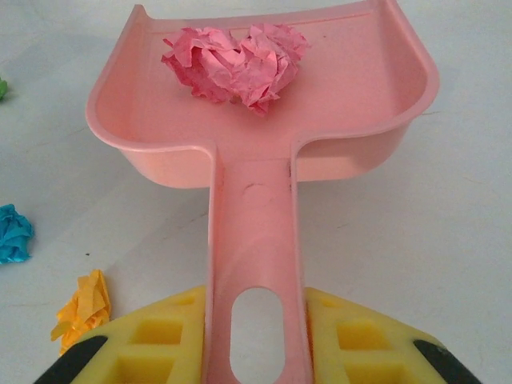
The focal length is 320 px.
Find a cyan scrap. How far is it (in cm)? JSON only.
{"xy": [12, 234], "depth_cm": 21.5}
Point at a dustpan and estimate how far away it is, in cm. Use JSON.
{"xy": [336, 104], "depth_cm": 14.6}
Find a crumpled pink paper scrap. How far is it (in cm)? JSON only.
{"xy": [236, 65], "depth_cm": 13.2}
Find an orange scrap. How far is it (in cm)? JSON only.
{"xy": [84, 304], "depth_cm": 17.4}
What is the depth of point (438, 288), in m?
0.17
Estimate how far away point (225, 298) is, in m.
0.08
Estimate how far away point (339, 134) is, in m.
0.10
